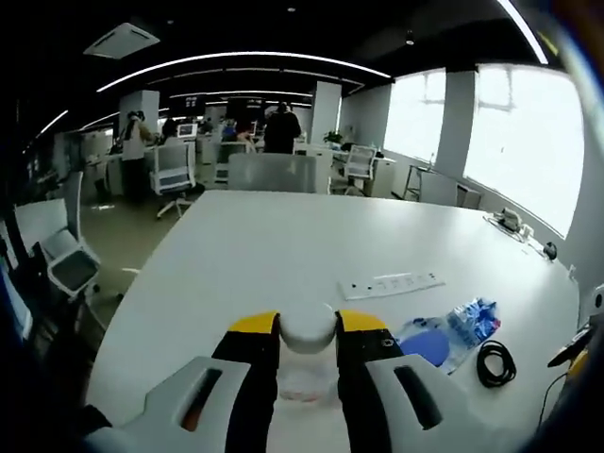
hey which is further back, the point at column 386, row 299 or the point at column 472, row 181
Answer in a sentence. Of the point at column 386, row 299 and the point at column 472, row 181, the one sitting further away is the point at column 472, row 181.
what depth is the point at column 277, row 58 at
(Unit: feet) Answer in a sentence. The point at column 277, row 58 lies at roughly 10.9 feet from the camera.
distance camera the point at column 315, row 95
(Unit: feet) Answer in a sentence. The distance from the camera to the point at column 315, row 95 comes out to 15.4 feet.
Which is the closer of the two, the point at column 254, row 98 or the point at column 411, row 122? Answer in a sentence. Between the point at column 254, row 98 and the point at column 411, row 122, the one that comes first in depth is the point at column 254, row 98.
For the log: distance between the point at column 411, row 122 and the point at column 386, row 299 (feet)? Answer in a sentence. The distance from the point at column 411, row 122 to the point at column 386, row 299 is 12.7 feet.
